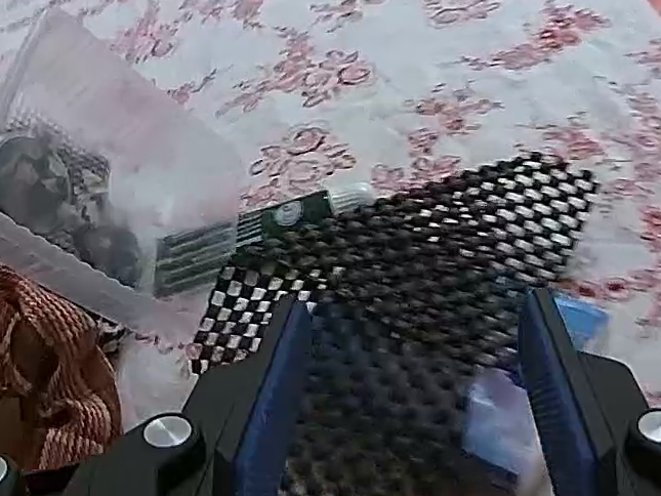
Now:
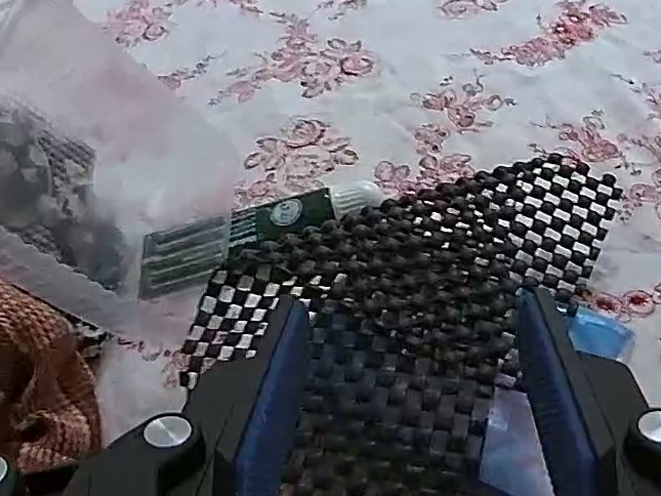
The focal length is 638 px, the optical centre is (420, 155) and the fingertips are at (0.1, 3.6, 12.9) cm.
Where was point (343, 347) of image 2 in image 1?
[339, 333]
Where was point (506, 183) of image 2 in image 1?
[491, 181]
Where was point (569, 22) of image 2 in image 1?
[555, 27]
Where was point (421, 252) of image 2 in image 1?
[410, 246]
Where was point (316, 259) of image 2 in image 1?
[314, 254]
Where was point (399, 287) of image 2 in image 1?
[390, 277]
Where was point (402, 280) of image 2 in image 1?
[392, 271]
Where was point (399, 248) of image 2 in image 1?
[389, 242]
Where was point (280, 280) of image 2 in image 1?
[283, 274]
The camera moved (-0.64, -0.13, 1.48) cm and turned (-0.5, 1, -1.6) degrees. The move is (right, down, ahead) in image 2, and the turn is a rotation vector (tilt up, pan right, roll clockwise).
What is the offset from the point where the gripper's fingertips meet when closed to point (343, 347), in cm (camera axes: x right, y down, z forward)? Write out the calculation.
In image 1: (339, 333)
Lens distortion: too large to triangulate
Estimated depth ≈ 13.9 cm
Right of the camera ≈ -1.8 cm
Down from the camera ≈ 4.4 cm
Offset = (right, down, depth) − fingertips = (-1.8, 4.4, 13.9) − (0.1, 3.6, 12.9) = (-1.9, 0.8, 1.0) cm
Would the fingertips close on that exact spot? maybe
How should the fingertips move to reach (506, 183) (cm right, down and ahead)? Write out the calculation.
In image 1: (491, 181)
Lens distortion: small
With the camera's turn undone = (491, 181) rotated by (0.5, -1, 1.6) degrees = (479, 177)
Disparity in x = 479 − 506 = -27 px
Pixels from centre = 479 − 420 = 59 px
Depth = (focal length × move right − pixels from centre × move ahead) ÷ disparity = (638 × (-0.64) − 59 × 1.48) ÷ (-27) = (-408.32 − 87.32) ÷ (-27) = -495.64 ÷ (-27) = 18.4 cm
Right of the camera = (x − centre x) × depth ÷ focal length = (506 − 420) × 18.4 ÷ 638 = 2.5 cm
Down from the camera = (y − centre y) × depth ÷ focal length = (183 − 155) × 18.4 ÷ 638 = 0.8 cm
Offset = (right, down, depth) − fingertips = (2.5, 0.8, 18.4) − (0.1, 3.6, 12.9) = (2.4, -2.8, 5.5) cm
Would the fingertips close on that exact spot? no
